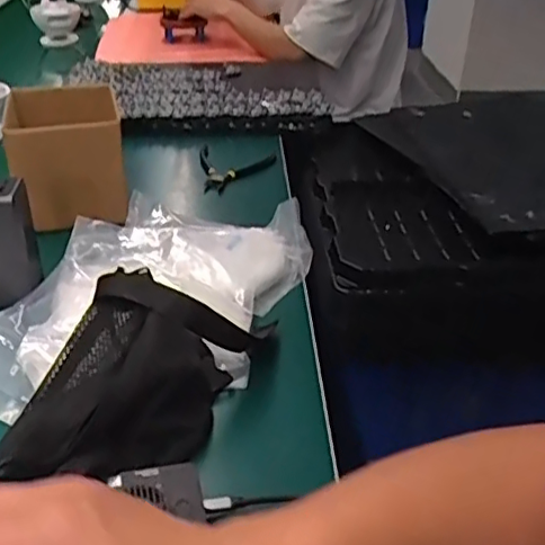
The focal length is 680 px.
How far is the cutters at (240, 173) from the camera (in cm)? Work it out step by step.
Edges: (199, 152), (276, 161)
Real size ≈ 10.7 cm
Size in the image = √((276 - 199)² + (161 - 152)²) = 78 px
Depth = focal length × real size / size in the image = 680 × 10.7 / 78 = 93.3 cm
